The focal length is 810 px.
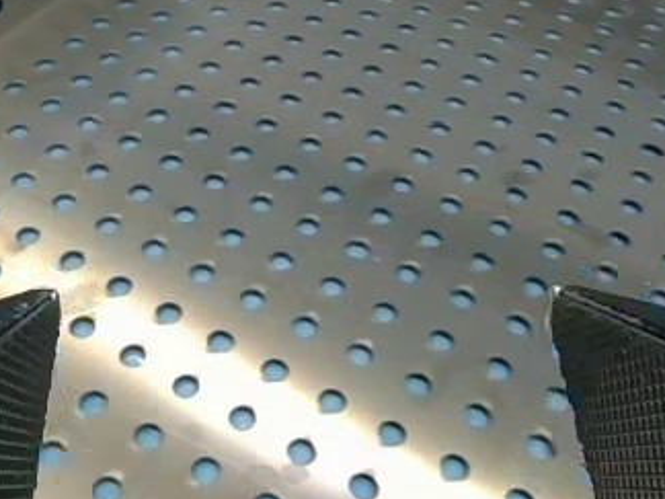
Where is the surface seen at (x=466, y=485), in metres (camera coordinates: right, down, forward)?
(0.032, 0.058, 0.209)

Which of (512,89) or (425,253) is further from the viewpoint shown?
(512,89)

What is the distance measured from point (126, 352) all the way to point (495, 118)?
0.17m

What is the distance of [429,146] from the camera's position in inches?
11.48

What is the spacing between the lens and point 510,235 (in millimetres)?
270

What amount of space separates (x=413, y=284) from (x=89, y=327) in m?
0.10

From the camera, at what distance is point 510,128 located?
30.6 centimetres

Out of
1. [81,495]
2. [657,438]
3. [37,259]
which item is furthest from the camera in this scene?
[37,259]

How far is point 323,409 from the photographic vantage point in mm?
216

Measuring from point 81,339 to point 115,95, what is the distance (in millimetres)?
108

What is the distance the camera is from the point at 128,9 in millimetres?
318

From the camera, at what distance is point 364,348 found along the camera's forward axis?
232 mm

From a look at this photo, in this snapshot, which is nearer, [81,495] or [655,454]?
[655,454]

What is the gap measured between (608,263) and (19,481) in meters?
0.22

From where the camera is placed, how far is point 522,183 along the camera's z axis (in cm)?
28.7

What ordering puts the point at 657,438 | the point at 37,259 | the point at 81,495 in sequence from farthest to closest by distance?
the point at 37,259
the point at 81,495
the point at 657,438

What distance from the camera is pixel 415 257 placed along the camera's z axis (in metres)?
0.26

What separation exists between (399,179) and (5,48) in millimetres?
155

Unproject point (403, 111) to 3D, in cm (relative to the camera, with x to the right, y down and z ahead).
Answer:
(2.5, -5.1, 30.4)

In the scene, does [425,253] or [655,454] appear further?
[425,253]

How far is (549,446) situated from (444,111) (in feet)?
0.44

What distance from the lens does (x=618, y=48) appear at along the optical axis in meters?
0.35

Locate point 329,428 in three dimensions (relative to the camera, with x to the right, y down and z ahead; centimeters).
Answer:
(-0.1, 4.6, 21.3)
